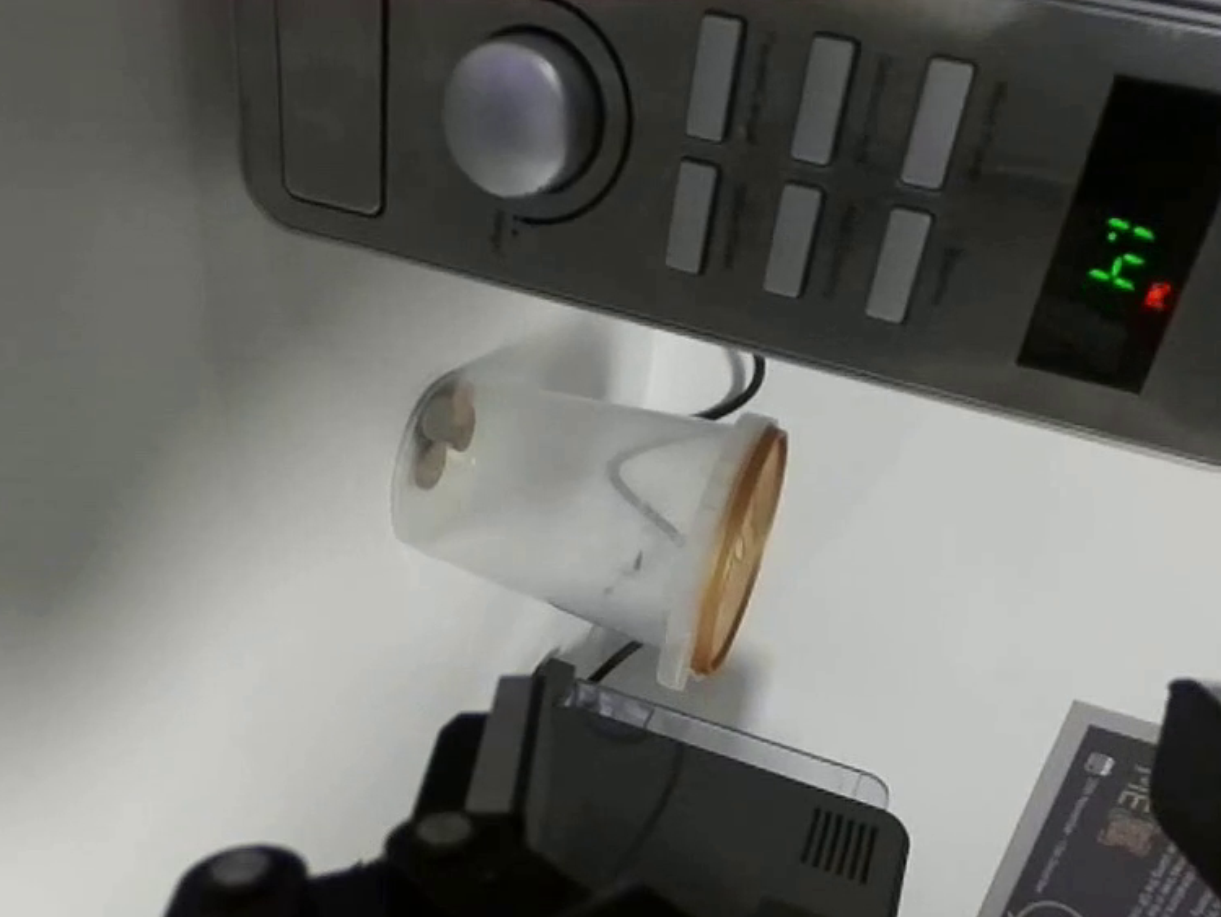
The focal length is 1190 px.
Prompt: In this image, is the display narrower than 1 centimetre?
Response: no

Prompt: Measure the round knob seen at (523, 95) to the display seen at (1168, 140), straight line. [centimeters] Roughly is fine. Digits only.
Response: 12

Prompt: Need depth of the round knob from the camera. [centimeters] Roughly is fine. Digits only.
Response: 24

Prompt: At what distance from the camera does the display appear, in centimeters? Roughly is fine. Digits only.
Response: 21

